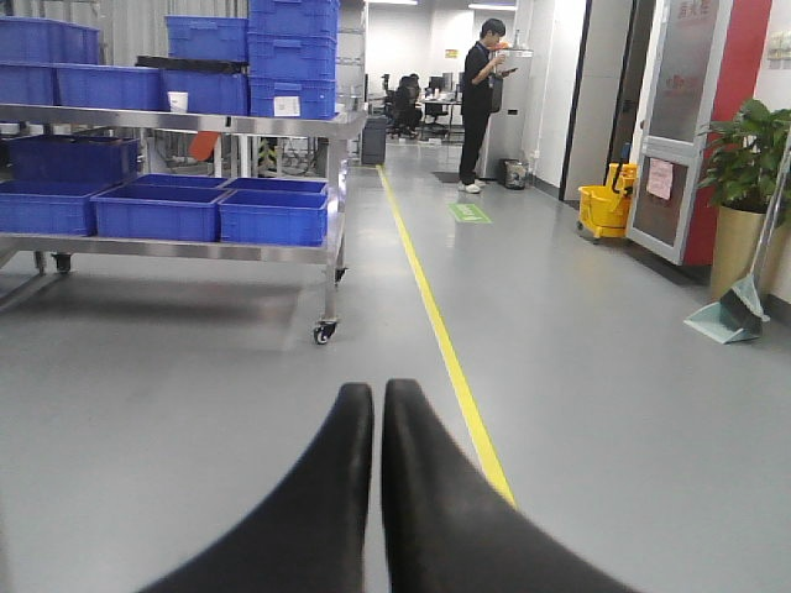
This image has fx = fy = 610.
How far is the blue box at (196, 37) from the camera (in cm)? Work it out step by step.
Physical size ≈ 27.6 cm
Opposite edges: (169, 37), (245, 39)
Size in the image = √((245 − 169)² + (39 − 37)²) = 76 px
Depth = focal length × physical size ÷ size in the image = 610 × 27.6 ÷ 76 = 221.5 cm
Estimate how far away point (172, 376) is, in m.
2.103
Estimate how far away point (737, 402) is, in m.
2.167
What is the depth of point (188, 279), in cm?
303.7
